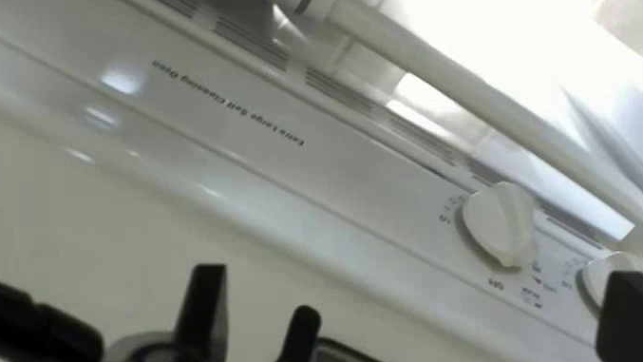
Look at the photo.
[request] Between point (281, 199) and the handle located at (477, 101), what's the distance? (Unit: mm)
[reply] 171 millimetres.
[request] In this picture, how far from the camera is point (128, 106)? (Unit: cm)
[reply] 32.0 centimetres.
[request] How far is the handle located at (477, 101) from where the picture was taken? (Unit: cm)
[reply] 44.7 centimetres.
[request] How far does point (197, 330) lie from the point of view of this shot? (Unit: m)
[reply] 0.123 metres.
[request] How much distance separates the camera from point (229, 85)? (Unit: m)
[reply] 0.378 metres.
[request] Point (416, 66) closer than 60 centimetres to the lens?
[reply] Yes.
